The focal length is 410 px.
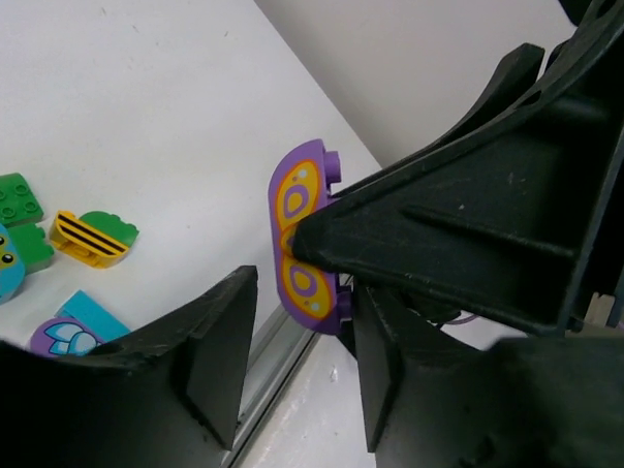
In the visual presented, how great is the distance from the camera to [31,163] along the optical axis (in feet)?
1.192

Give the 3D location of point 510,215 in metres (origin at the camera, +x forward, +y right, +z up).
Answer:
(0.118, 0.058, 0.005)

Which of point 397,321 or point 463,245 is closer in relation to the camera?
point 397,321

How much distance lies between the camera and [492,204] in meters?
0.118

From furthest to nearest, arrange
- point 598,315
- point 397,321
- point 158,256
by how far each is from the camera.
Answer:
1. point 158,256
2. point 598,315
3. point 397,321

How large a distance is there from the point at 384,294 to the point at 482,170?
0.046 meters

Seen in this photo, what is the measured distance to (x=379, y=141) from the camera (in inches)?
30.57

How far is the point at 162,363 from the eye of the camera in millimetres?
64

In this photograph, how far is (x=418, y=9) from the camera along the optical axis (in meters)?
0.622

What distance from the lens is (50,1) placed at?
43.9 centimetres

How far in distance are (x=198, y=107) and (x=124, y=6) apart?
0.501 feet

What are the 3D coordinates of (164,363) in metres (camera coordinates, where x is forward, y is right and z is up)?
(0.065, -0.023, -0.021)

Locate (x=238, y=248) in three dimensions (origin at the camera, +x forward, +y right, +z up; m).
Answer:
(0.473, -0.085, -0.017)

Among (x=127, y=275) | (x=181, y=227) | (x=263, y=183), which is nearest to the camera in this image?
(x=127, y=275)

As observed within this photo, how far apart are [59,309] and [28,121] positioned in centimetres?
18.9

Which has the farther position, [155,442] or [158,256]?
[158,256]

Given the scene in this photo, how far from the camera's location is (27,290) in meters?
0.325

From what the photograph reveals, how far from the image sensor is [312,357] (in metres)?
0.474

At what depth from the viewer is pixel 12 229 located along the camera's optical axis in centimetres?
30.8

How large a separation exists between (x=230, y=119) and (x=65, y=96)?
0.197 metres

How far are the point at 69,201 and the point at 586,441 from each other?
0.422 meters

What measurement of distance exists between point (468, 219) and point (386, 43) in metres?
0.642

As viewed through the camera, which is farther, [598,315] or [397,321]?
[598,315]
